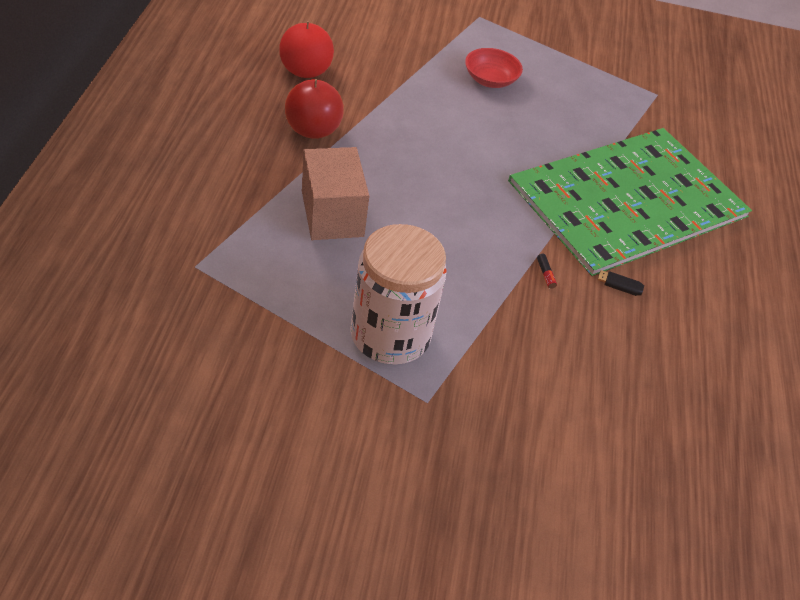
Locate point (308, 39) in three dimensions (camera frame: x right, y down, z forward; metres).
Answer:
(-0.116, -0.330, 1.114)

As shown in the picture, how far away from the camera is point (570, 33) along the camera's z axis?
1.309m

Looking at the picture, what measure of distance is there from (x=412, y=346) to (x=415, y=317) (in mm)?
46

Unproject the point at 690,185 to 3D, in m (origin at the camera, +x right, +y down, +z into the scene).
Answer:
(0.362, -0.143, 1.095)

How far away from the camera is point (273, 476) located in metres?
0.780

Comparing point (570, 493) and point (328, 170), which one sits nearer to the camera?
point (570, 493)

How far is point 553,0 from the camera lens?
4.479 ft

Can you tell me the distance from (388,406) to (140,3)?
841mm

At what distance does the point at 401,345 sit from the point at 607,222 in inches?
13.16

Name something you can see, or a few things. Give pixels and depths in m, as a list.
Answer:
- battery (546, 271): 0.971 m
- book (628, 199): 1.064 m

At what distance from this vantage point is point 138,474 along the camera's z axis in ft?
2.514

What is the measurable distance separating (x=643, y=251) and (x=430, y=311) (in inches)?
12.48

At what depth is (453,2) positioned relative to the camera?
1327mm

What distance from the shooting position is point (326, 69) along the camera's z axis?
114.9cm

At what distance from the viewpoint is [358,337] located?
2.835ft

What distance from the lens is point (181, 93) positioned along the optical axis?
111.1 centimetres

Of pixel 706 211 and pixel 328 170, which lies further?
pixel 706 211

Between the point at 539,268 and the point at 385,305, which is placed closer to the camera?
the point at 385,305
